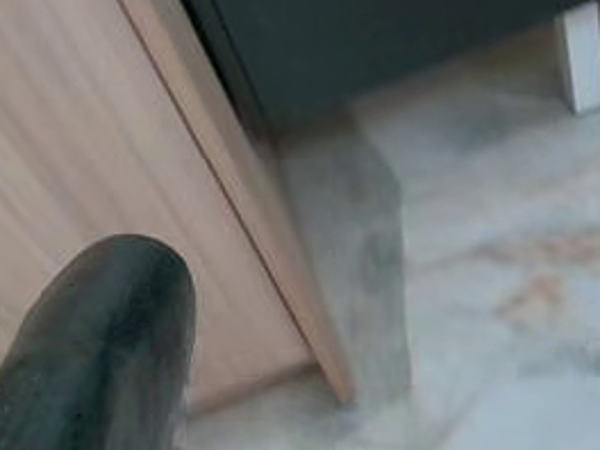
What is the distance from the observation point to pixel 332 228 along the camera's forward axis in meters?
1.089

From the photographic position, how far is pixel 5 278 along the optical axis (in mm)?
705

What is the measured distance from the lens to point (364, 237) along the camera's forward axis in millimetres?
1064

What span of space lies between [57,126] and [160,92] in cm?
7.1

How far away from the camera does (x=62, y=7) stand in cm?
56.6

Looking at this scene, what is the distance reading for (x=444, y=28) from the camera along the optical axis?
2.780 feet

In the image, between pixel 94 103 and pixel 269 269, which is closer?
pixel 94 103

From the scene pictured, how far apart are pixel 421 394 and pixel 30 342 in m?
0.845

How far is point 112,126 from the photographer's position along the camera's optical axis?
0.633m

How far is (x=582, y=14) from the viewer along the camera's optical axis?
0.985 m

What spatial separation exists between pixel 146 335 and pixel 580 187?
98.3 centimetres

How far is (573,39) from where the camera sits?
3.317 feet

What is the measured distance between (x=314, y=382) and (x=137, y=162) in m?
0.379

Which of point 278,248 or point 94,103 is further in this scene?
point 278,248

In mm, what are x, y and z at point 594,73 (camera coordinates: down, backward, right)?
(-174, -1050, 338)

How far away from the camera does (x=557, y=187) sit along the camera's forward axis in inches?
40.32

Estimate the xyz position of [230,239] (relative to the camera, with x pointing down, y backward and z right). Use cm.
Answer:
(1.2, -73.0, -5.4)

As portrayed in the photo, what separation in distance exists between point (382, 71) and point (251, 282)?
0.800ft

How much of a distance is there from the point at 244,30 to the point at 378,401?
379mm

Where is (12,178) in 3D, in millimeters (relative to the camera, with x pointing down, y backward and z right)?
(-32, -642, -196)
